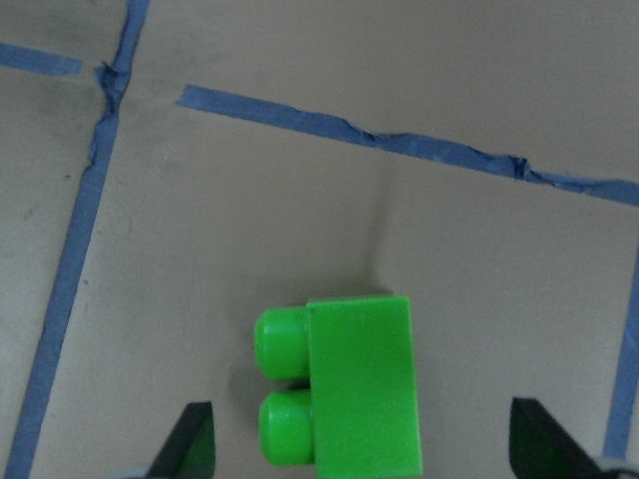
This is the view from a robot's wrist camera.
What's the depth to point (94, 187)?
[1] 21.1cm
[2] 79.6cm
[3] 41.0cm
[1] 21.1cm
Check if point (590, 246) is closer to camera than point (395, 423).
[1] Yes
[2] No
[2] No
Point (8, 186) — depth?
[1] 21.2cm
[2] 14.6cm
[1] 21.2cm
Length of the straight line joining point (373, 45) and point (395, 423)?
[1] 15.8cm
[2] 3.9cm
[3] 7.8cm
[1] 15.8cm
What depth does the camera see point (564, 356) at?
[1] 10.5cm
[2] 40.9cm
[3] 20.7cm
[3] 20.7cm
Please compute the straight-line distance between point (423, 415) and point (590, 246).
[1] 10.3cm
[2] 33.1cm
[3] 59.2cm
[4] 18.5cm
[1] 10.3cm
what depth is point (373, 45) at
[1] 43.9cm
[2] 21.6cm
[2] 21.6cm
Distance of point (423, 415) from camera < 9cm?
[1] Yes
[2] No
[2] No
